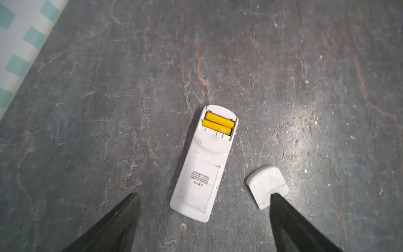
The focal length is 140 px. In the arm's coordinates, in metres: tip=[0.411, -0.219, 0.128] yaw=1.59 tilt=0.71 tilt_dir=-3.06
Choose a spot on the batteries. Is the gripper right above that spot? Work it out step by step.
Batteries: at (217, 123)
Going straight down, the gripper lands at: (206, 181)
Error right in the image ≈ 0.018 m
Error up in the image ≈ 0.075 m
Image right, in the arm's axes = (cos(yaw), sin(yaw)) = (cos(1.59), sin(1.59)) = (-0.019, 1.000)
Image up, in the arm's axes = (-sin(yaw), cos(yaw)) = (-1.000, -0.019)
Move = error right · image right + error up · image up = 0.018 · (-0.019, 1.000) + 0.075 · (-1.000, -0.019) = (-0.075, 0.017) m
Target = tip + move = (0.411, -0.219) + (-0.075, 0.017) = (0.336, -0.202) m
Length of the move = √((-0.075)² + 0.017²) = 0.077 m
Lined up (within 0.02 m)? 0.077 ≥ 0.02, so no
